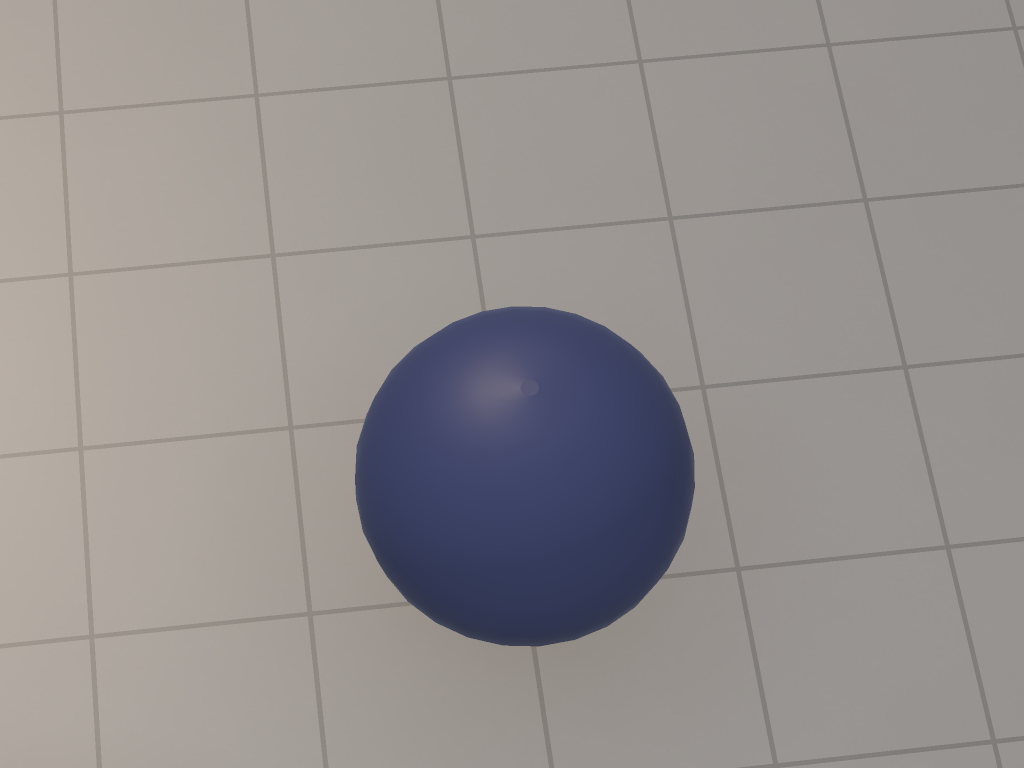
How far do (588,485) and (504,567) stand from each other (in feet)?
0.061

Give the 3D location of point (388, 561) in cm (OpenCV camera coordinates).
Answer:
(-2.0, 2.9, 46.1)

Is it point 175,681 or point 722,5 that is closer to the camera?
point 175,681

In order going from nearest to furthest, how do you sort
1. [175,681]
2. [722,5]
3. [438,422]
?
[438,422] < [175,681] < [722,5]

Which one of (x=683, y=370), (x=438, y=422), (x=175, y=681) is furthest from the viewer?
(x=683, y=370)

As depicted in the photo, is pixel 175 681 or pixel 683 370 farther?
pixel 683 370

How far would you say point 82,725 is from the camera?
47.7 centimetres

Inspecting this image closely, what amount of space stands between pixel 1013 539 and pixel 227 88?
0.174m

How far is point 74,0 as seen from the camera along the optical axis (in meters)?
0.558

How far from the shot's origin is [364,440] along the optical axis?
0.463m

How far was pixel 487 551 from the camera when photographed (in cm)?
44.6

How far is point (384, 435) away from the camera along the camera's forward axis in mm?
456

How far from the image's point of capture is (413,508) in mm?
450

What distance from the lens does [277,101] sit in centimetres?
54.7

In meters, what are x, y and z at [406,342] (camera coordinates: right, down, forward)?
(-0.019, -0.008, 0.519)

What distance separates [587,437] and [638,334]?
7.8cm

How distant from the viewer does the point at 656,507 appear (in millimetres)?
453

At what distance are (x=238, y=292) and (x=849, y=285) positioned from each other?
4.48 inches

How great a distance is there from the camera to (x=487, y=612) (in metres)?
0.454

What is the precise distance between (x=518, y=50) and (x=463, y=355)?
0.118 m

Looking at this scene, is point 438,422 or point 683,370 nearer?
point 438,422

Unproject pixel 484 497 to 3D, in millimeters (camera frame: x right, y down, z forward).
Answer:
(-4, 18, 444)
